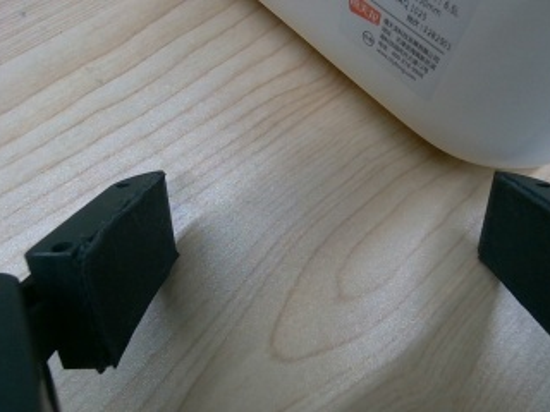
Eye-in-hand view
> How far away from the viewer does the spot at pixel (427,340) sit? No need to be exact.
0.10 meters.
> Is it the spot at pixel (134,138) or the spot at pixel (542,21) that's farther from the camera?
The spot at pixel (134,138).
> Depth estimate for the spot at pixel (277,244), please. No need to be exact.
0.11 meters.
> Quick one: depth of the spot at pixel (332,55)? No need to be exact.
0.12 meters.
